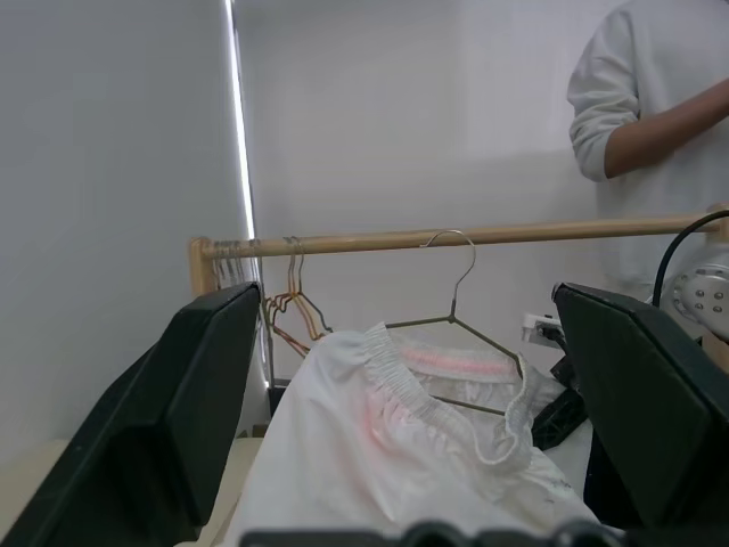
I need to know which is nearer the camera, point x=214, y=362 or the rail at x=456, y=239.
point x=214, y=362
